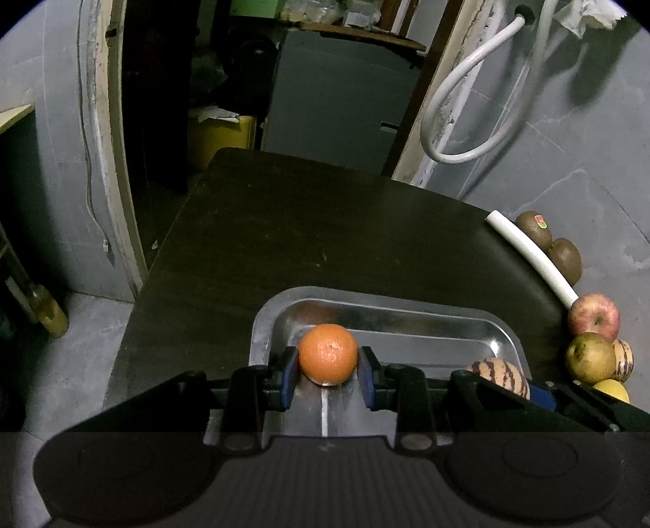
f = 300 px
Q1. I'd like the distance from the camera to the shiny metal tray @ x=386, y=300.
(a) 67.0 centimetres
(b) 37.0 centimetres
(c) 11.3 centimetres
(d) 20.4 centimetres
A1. (d)

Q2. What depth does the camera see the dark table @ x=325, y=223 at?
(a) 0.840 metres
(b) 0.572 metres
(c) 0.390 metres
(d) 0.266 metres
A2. (d)

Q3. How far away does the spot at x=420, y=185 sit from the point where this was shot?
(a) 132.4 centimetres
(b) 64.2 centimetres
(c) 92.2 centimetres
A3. (b)

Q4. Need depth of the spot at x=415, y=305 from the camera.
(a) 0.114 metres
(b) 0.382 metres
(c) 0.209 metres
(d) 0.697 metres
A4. (c)

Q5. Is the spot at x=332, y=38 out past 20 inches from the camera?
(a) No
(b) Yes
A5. (b)

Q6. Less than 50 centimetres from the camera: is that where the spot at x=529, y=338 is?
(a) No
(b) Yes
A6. (b)

